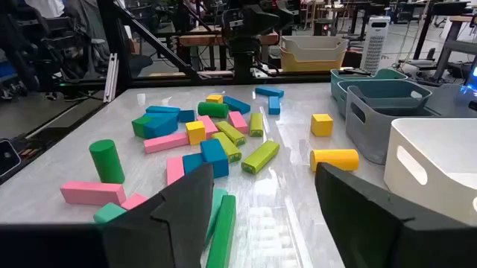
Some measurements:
**If the image is read out row by row starting from the top, is the yellow cube at <194, 126> reached before the pink bar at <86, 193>?**
yes

**Splitting the image down the middle, would the left piece hold more or less of the pink bar than the right piece?**
more

**To pass between the pink bar and the yellow block at <343, 158> without going around either, which side of the yellow block at <343, 158> should the fingers skim past, left or right?**
left

**If paint floods the photo upward from the bottom, does the pink bar stay clear of it longer than the yellow cube at <194, 126>?**
no

**If you cut the photo in half but wanted to keep the yellow block at <343, 158>, which half would you throw away, right or left?**
left

